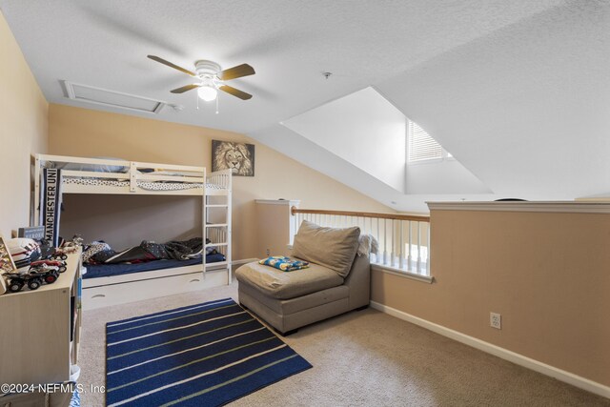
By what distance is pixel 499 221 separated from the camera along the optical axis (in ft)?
6.94

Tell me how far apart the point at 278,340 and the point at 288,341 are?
0.08 m

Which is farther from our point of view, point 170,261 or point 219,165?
point 219,165

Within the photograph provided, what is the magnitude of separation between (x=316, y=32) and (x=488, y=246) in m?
2.06

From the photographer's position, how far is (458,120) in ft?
10.2

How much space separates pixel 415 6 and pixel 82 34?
2.32 m

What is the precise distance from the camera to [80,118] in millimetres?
3607

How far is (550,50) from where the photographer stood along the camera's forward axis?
206 cm

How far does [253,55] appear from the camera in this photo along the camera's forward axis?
2330mm

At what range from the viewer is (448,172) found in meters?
4.65

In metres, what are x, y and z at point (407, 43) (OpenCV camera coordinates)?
(0.77, -1.21, 2.11)

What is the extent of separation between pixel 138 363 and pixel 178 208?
8.72 feet

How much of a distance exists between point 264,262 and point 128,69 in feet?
7.49

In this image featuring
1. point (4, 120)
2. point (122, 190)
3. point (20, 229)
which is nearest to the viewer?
point (4, 120)

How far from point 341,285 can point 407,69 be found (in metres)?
2.13

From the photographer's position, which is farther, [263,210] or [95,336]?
[263,210]

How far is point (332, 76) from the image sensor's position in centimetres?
271

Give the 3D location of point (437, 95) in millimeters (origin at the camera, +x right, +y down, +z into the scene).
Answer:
(1358, -1108, 2873)

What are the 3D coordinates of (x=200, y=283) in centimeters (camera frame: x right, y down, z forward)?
(-137, 105, 366)

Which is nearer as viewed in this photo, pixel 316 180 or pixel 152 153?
pixel 152 153

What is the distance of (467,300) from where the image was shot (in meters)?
2.28

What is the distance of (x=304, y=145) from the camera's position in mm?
4645

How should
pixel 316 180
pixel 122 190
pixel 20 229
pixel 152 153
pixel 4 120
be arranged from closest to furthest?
pixel 4 120, pixel 20 229, pixel 122 190, pixel 152 153, pixel 316 180
